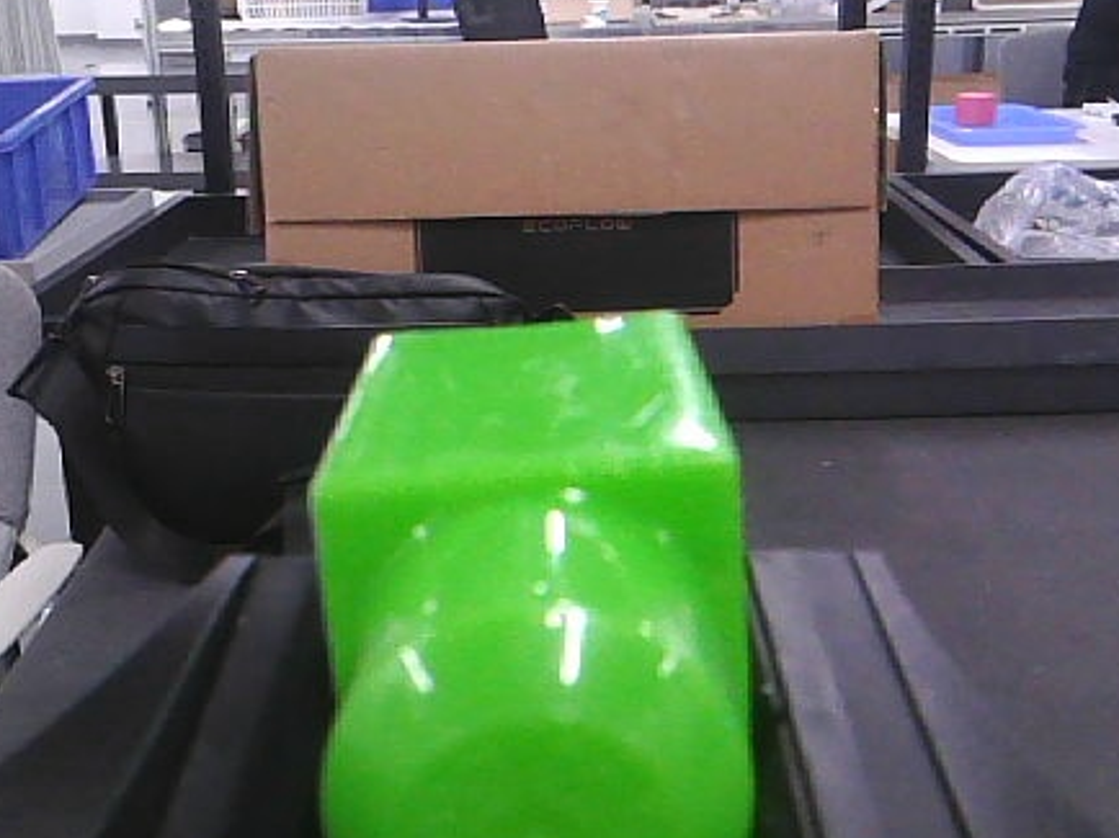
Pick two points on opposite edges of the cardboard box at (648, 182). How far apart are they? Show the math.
True span ≈ 44.9 cm
Edge pixels: (267, 192), (877, 177)
Span in the image = sqrt((877 - 267)^2 + (192 - 177)^2) = 610 px
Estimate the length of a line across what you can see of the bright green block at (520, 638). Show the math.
True span ≈ 2.7 cm
Edge pixels: (331, 646), (746, 629)
Span in the image = sqrt((746 - 331)^2 + (646 - 629)^2) = 415 px
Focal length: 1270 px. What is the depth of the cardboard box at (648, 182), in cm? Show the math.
Depth = focal length * true span / span in the image = 1270 * 44.9 / 610 = 93.5 cm
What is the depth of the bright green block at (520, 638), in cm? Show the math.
Depth = focal length * true span / span in the image = 1270 * 2.7 / 415 = 8.3 cm
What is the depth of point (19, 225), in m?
1.48
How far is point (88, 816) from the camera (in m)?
0.07
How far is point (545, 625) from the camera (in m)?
0.08
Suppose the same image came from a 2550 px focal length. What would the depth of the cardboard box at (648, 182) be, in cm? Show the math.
Depth = focal length * true span / span in the image = 2550 * 44.9 / 610 = 187.7 cm
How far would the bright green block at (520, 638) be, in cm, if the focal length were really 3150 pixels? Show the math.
Depth = focal length * true span / span in the image = 3150 * 2.7 / 415 = 20.5 cm
